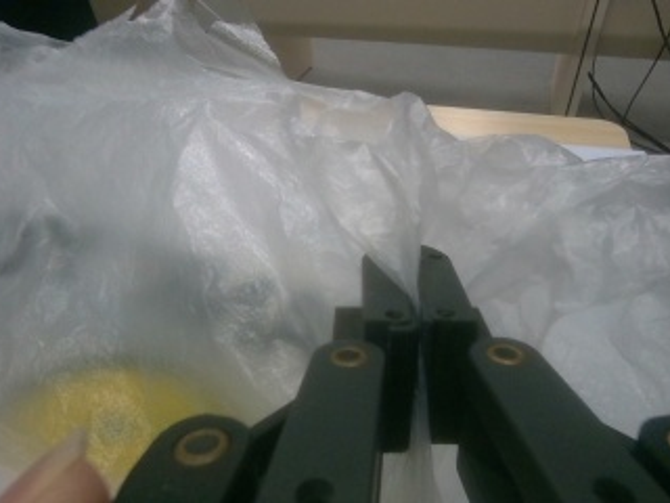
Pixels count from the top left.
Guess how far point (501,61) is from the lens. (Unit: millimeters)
Around 2285 mm.
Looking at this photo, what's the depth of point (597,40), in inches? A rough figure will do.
Around 54 in.
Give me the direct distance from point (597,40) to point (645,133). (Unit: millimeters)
Just about 472 mm.
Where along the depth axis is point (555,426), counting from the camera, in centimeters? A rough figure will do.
Maybe 5 cm.
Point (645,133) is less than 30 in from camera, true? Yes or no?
No
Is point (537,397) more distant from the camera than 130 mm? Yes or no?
No
